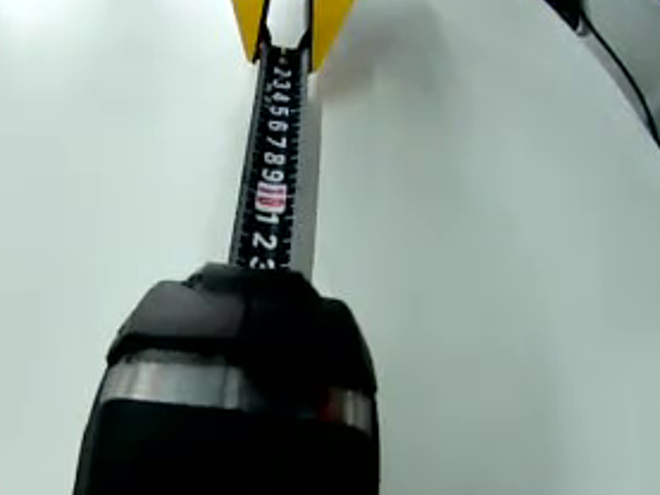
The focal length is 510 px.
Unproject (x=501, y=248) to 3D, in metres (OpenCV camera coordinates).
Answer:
(0.076, -0.003, 0.215)

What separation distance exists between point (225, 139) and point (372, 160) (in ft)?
0.23

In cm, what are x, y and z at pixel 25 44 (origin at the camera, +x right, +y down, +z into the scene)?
(-20.3, -16.1, 29.4)

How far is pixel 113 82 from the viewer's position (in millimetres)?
260

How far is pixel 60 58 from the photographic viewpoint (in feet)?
0.92

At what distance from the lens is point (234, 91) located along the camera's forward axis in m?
0.26

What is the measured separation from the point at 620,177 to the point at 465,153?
0.12 meters

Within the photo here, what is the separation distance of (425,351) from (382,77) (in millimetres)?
186

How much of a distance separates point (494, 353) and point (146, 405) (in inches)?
5.75

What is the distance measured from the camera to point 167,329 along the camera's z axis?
0.07 meters

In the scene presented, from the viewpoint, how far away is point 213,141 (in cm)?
23.1

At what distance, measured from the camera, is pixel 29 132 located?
0.23 metres

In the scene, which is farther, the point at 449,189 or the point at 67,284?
the point at 449,189

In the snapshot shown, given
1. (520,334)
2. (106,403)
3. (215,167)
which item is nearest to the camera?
(106,403)

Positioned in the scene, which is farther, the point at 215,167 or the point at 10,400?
the point at 215,167

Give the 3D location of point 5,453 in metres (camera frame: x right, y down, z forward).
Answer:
(-0.100, 0.060, 0.122)

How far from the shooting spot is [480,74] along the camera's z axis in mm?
327

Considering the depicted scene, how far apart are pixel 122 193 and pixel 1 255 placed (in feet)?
0.19

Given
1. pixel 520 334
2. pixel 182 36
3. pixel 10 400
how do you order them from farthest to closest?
pixel 182 36 > pixel 520 334 > pixel 10 400

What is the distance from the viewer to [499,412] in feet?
0.53

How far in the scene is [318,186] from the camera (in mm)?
220

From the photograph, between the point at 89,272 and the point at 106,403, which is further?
the point at 89,272

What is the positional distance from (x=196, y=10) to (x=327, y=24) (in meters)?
0.15
